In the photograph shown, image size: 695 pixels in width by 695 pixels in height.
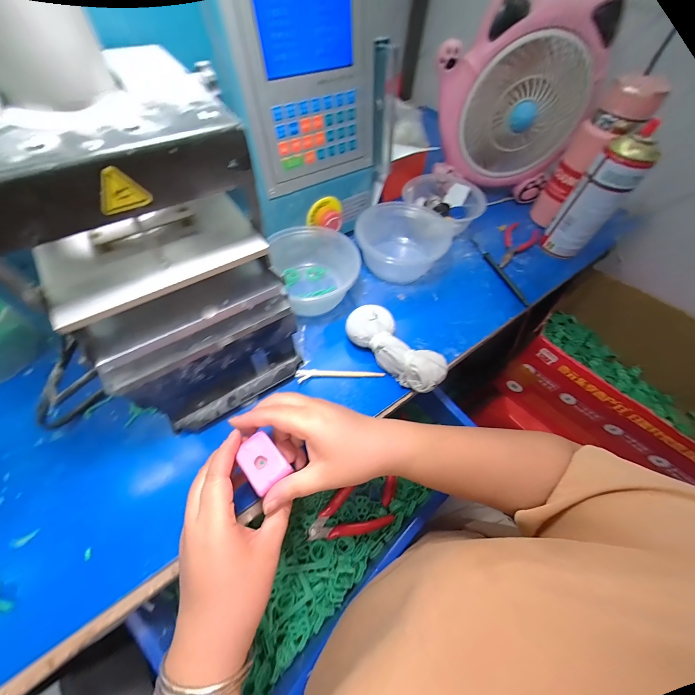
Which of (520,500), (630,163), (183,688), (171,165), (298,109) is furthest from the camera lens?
(630,163)

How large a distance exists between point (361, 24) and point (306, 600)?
0.644 m

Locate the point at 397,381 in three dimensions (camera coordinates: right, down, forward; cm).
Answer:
(6.2, 4.1, 35.7)

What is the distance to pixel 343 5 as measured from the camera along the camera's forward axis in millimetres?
287

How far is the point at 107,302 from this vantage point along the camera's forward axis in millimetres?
180

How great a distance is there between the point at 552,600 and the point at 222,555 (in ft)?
0.669

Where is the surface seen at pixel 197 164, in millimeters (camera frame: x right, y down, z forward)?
(-81, -98, 157)

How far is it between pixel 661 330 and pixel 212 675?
97.6cm

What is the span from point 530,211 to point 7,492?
829 millimetres

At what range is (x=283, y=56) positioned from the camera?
28.5 cm

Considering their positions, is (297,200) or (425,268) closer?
(297,200)

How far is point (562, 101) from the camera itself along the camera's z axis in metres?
0.447

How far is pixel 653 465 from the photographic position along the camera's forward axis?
0.494 m

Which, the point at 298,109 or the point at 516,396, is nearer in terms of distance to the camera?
the point at 298,109

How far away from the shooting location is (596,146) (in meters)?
0.391

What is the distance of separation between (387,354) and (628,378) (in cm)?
66.7

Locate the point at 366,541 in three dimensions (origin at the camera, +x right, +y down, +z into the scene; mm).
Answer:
(26, 257, 386)

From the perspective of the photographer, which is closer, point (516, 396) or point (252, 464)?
point (252, 464)

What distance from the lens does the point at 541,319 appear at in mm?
546

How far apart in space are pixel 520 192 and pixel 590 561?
0.592 m

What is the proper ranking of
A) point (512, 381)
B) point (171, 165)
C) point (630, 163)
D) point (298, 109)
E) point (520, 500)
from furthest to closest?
point (512, 381) > point (630, 163) > point (298, 109) > point (520, 500) > point (171, 165)

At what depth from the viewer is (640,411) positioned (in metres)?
0.459

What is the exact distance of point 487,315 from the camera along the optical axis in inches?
16.67
